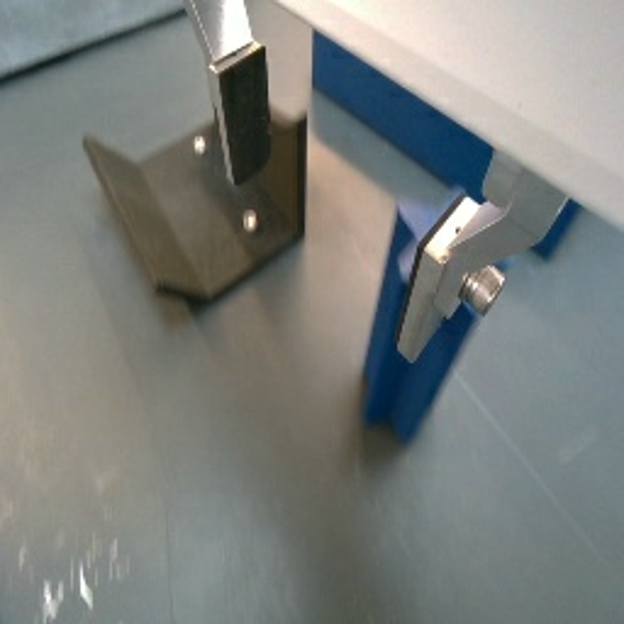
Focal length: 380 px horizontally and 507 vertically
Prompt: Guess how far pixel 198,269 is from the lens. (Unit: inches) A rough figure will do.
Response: The range from the camera to pixel 198,269 is 10in.

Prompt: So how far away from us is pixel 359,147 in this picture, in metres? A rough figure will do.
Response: From the viewpoint of this photo, pixel 359,147 is 0.31m away.

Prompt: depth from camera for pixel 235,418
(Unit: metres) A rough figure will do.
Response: Pixel 235,418 appears at a camera distance of 0.21m.

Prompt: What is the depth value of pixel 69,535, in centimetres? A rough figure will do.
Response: The camera is separated from pixel 69,535 by 19cm.

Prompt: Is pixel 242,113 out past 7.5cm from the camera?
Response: Yes

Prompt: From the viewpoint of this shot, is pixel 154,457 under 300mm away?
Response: Yes

